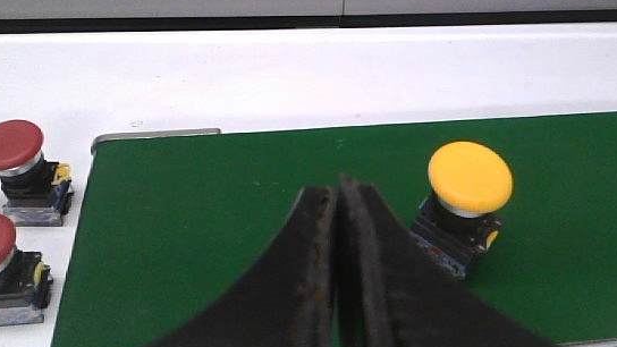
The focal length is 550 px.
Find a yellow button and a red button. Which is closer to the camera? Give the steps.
Yellow button: pixel (471, 178), depth ~ 24.7 cm
Red button: pixel (9, 144), depth ~ 33.7 cm
Depths: 24.7 < 33.7
Closer to the camera: yellow button
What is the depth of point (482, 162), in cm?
25.3
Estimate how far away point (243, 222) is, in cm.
31.6
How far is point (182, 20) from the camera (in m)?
0.534
